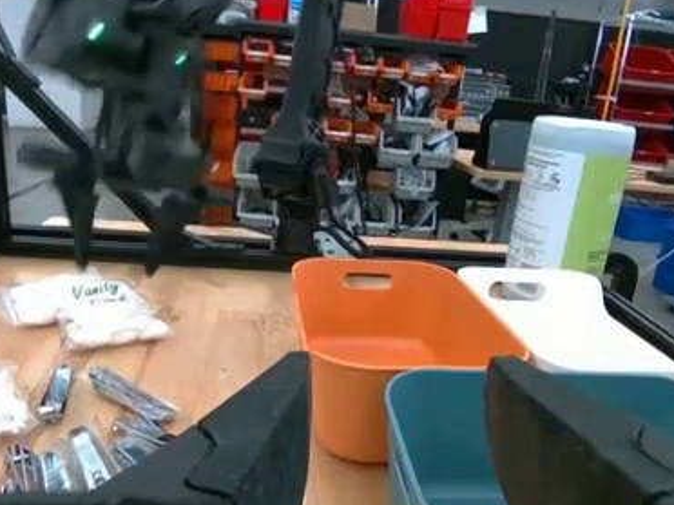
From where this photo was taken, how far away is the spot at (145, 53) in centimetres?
47.5cm
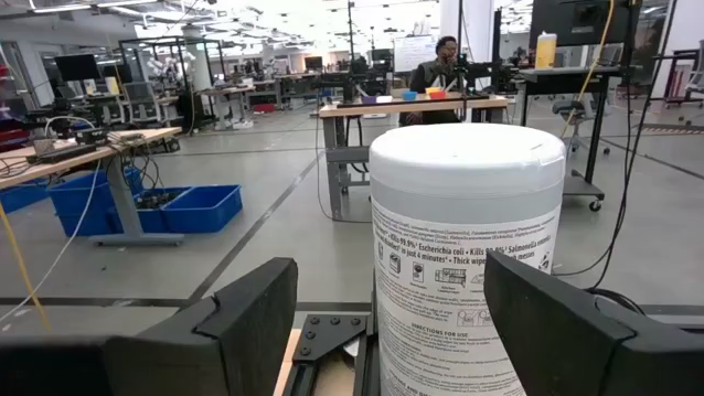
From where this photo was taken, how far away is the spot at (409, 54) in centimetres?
474.9cm
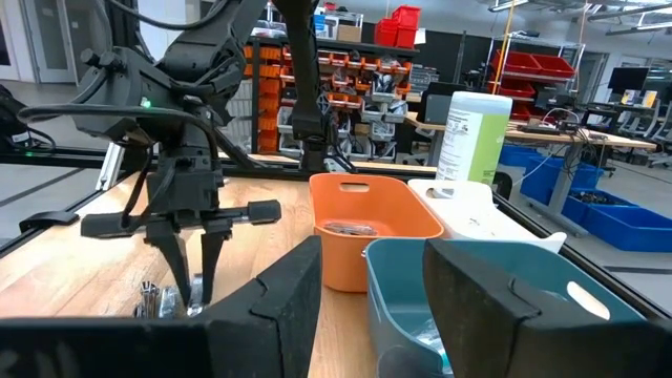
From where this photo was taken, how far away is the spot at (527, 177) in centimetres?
337.5cm
